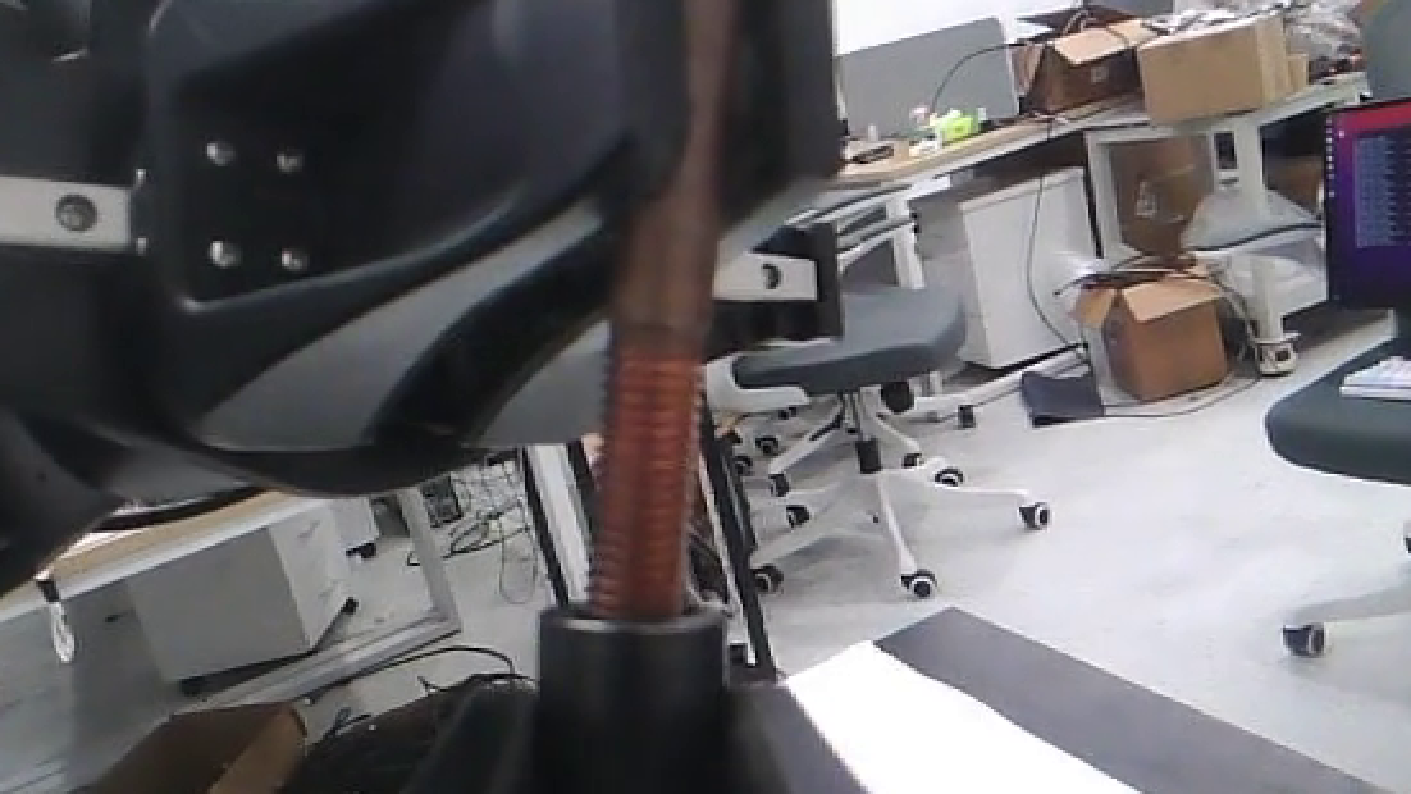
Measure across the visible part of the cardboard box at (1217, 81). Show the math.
True size: about 18.3 cm
Endpoints: (1208, 32), (1223, 113)
Size in pixels = sqrt((1223 - 1208)^2 + (113 - 32)^2) = 82 px
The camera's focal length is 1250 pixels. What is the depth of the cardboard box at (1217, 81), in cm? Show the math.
Distance = focal length * true size / size in pixels = 1250 * 18.3 / 82 = 279.0 cm
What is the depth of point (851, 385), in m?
2.446
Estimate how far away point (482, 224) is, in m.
0.115
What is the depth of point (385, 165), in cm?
13.2
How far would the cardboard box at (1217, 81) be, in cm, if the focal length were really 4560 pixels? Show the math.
Distance = focal length * true size / size in pixels = 4560 * 18.3 / 82 = 1017.7 cm
